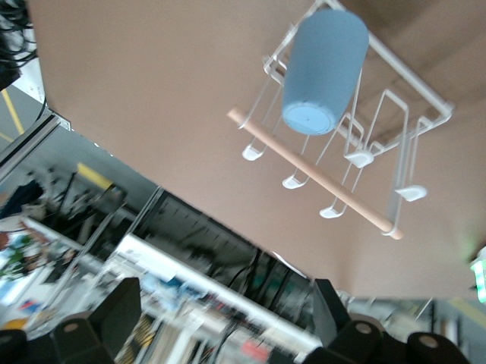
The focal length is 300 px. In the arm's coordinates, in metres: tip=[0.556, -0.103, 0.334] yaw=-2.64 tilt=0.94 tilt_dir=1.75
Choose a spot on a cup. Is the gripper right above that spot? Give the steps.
Cup: pixel (323, 72)
Spot straight below the gripper: (312, 101)
Gap right in the image ≈ 0.000 m
Gap up in the image ≈ 0.010 m
Image right, in the arm's axes = (cos(yaw), sin(yaw)) = (cos(-2.64), sin(-2.64)) = (-0.877, -0.481)
Image up, in the arm's axes = (-sin(yaw), cos(yaw)) = (0.481, -0.877)
Move = gap right × image right + gap up × image up = 0.000 × (-0.877, -0.481) + 0.010 × (0.481, -0.877) = (0.005, -0.009) m
Goal = tip + move = (0.556, -0.103) + (0.005, -0.009) = (0.561, -0.112) m
Length of the move = √(0.005² + (-0.009)²) = 0.010 m
Lined up (within 0.02 m)? 0.010 < 0.02, so yes
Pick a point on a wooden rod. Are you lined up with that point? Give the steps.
Wooden rod: pixel (333, 187)
Spot straight below the gripper: (312, 101)
Gap right in the image ≈ 0.044 m
Gap up in the image ≈ -0.099 m
Image right, in the arm's axes = (cos(yaw), sin(yaw)) = (cos(-2.64), sin(-2.64)) = (-0.877, -0.481)
Image up, in the arm's axes = (-sin(yaw), cos(yaw)) = (0.481, -0.877)
Move = gap right × image right + gap up × image up = 0.044 × (-0.877, -0.481) + (-0.099) × (0.481, -0.877) = (-0.086, 0.066) m
Goal = tip + move = (0.556, -0.103) + (-0.086, 0.066) = (0.470, -0.037) m
Length of the move = √((-0.086)² + 0.066²) = 0.108 m
Lined up (within 0.02 m)? 0.108 ≥ 0.02, so no
